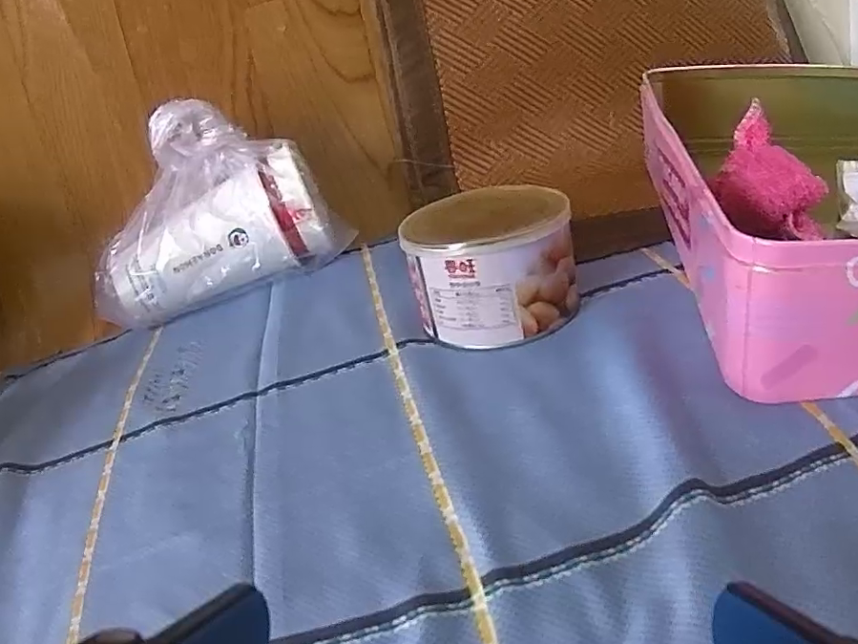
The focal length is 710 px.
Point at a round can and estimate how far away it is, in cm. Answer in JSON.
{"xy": [491, 257], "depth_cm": 31.1}
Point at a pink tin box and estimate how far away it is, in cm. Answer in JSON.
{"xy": [841, 317], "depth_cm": 24.3}
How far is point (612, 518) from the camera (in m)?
0.238
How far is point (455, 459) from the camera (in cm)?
27.7
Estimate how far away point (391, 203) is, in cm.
53.3
